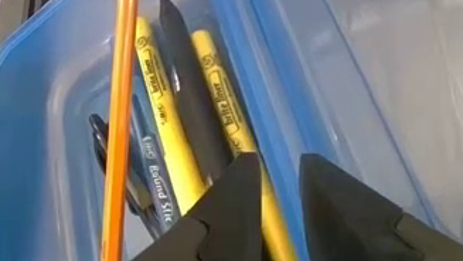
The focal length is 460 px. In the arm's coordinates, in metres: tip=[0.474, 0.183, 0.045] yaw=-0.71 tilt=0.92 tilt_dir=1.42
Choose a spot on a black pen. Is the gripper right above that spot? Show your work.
Black pen: pixel (203, 126)
Where the gripper would land: (359, 202)
Offset right in the picture ≈ -0.050 m
Offset up in the picture ≈ 0.030 m
Picture right, in the arm's axes = (cos(yaw), sin(yaw)) = (cos(-0.71), sin(-0.71)) = (0.758, -0.652)
Picture up, in the arm's axes = (-sin(yaw), cos(yaw)) = (0.652, 0.758)
Move = offset right · picture right + offset up · picture up = -0.050 · (0.758, -0.652) + 0.030 · (0.652, 0.758) = (-0.018, 0.055) m
New position = tip + move = (0.474, 0.183) + (-0.018, 0.055) = (0.456, 0.238) m
Length of the move = √((-0.018)² + 0.055²) = 0.058 m
Lined up (within 0.02 m)? 0.058 ≥ 0.02, so no
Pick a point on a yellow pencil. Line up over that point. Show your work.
Yellow pencil: pixel (239, 136)
Where the gripper would land: (359, 202)
Offset right in the picture ≈ -0.036 m
Offset up in the picture ≈ 0.025 m
Picture right, in the arm's axes = (cos(yaw), sin(yaw)) = (cos(-0.71), sin(-0.71)) = (0.758, -0.652)
Picture up, in the arm's axes = (-sin(yaw), cos(yaw)) = (0.652, 0.758)
Move = offset right · picture right + offset up · picture up = -0.036 · (0.758, -0.652) + 0.025 · (0.652, 0.758) = (-0.011, 0.042) m
New position = tip + move = (0.474, 0.183) + (-0.011, 0.042) = (0.463, 0.225) m
Length of the move = √((-0.011)² + 0.042²) = 0.043 m
Lined up before the move (within 0.02 m)? 0.043 ≥ 0.02, so no
